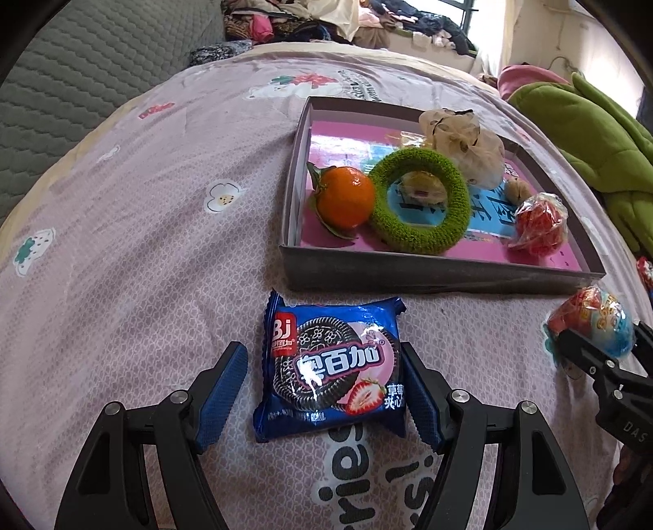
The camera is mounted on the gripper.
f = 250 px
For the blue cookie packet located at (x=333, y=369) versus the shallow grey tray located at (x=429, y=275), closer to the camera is the blue cookie packet.
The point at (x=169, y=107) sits 11.1 in from the camera.
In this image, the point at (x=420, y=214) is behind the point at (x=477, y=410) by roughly 4.4 in.
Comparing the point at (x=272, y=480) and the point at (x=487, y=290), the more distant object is the point at (x=487, y=290).
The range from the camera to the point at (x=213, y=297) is 4.9 in.
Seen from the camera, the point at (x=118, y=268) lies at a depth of 4.9 in.
